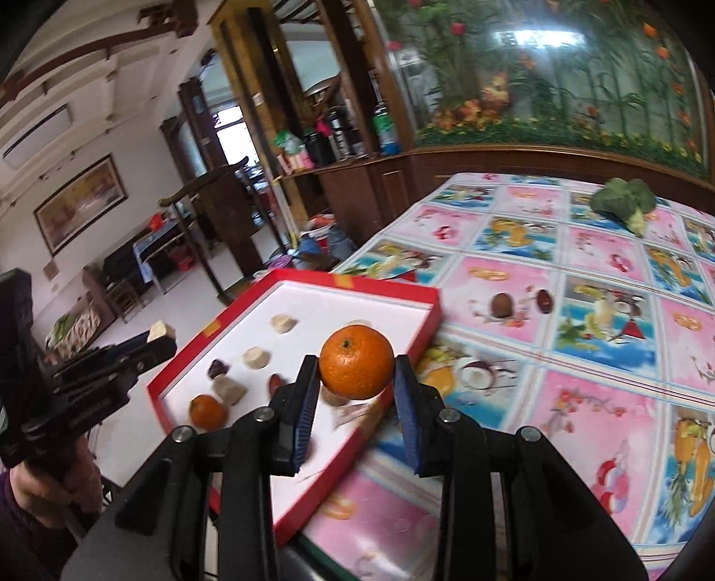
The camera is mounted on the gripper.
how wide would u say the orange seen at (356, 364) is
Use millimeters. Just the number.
31
